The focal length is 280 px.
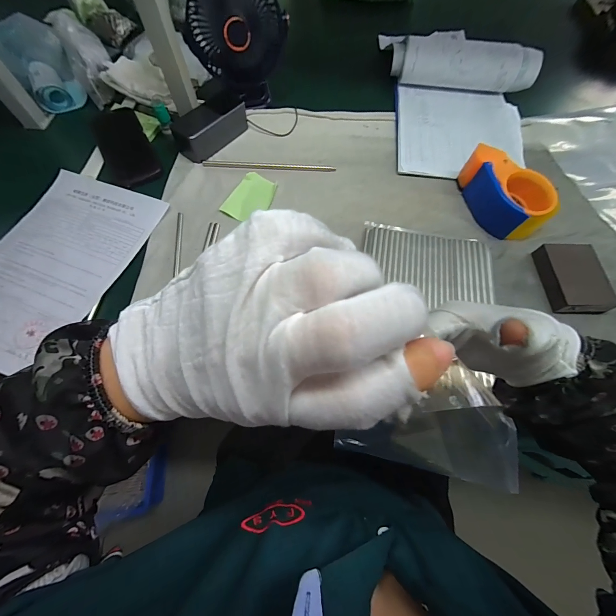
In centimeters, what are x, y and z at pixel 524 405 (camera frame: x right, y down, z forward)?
(16.4, 7.4, 21.4)

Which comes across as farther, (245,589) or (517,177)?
(517,177)

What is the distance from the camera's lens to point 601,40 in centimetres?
75.1

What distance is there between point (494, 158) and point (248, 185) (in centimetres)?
37.4

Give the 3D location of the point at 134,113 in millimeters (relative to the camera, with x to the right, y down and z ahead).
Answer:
(-324, -363, 528)

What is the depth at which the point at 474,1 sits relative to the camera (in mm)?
1224

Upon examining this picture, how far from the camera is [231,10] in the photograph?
0.46m

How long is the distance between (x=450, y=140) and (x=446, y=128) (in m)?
0.04

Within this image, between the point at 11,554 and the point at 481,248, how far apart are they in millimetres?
515

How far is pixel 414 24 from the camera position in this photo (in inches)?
54.20

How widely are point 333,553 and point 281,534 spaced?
0.127 ft

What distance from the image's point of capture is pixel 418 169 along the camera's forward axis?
1.596 feet

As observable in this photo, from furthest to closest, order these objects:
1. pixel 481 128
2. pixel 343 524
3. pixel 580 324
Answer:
pixel 481 128 > pixel 580 324 > pixel 343 524

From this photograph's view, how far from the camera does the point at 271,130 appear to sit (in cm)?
53.7

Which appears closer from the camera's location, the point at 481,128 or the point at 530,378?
the point at 530,378

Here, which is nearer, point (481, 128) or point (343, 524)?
point (343, 524)

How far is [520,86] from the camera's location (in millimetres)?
568

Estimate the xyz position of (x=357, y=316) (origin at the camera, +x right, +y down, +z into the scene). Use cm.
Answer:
(1.3, 0.2, 7.7)

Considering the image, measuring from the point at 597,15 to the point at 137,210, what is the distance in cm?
123.0

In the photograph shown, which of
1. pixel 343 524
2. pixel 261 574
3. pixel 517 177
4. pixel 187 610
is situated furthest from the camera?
pixel 517 177

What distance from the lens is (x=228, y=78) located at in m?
0.53

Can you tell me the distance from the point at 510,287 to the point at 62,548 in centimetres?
51.4

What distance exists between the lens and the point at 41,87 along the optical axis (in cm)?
54.2
